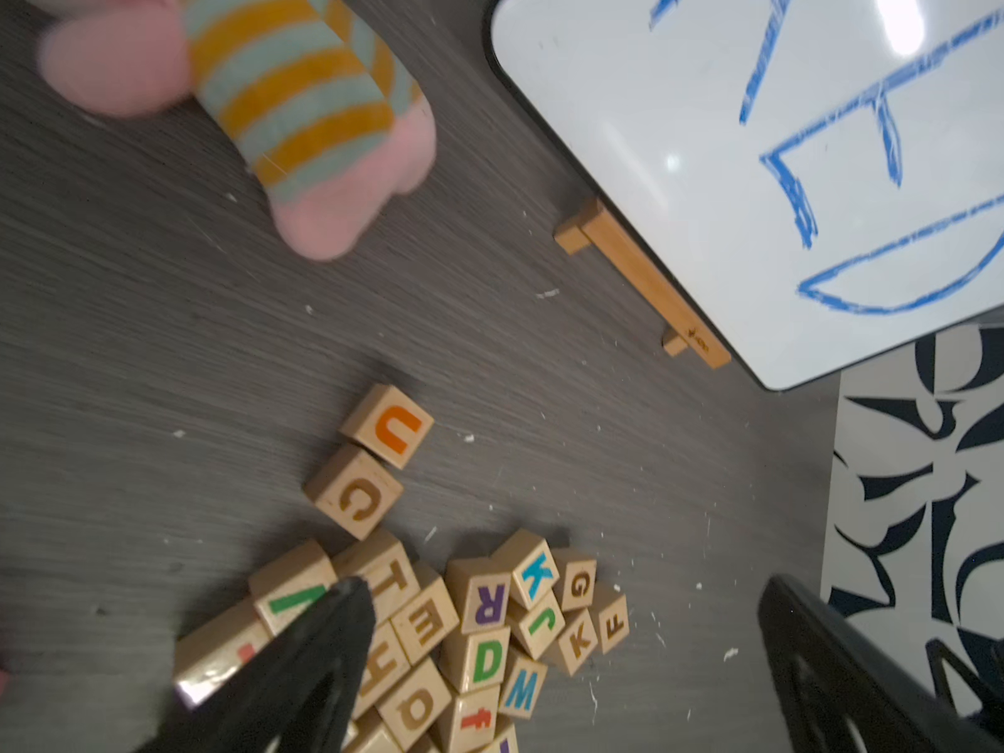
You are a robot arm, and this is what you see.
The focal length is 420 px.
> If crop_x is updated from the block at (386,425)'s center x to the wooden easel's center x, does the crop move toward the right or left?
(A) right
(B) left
(A)
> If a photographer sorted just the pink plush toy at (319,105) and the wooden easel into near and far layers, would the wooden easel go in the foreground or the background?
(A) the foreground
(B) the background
(B)
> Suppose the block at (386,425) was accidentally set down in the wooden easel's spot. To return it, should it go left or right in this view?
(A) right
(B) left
(B)
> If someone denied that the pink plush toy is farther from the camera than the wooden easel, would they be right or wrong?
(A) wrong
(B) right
(B)
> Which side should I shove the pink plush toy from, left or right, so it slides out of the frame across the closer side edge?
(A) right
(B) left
(A)
